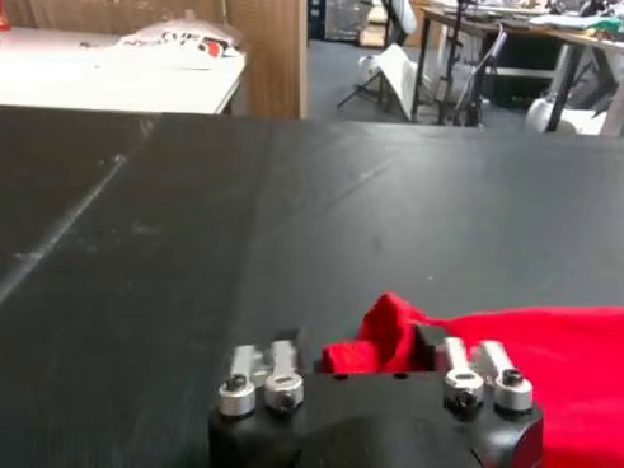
the spot at pixel (290, 153) depth: 458 millimetres
the spot at pixel (600, 96) depth: 2580 millimetres
the spot at pixel (564, 394) depth: 196 millimetres
the spot at pixel (337, 46) depth: 5563 millimetres
the spot at pixel (528, 276) depth: 292 millimetres
the spot at pixel (502, 314) depth: 253 millimetres
depth of the spot at pixel (432, 207): 371 millimetres
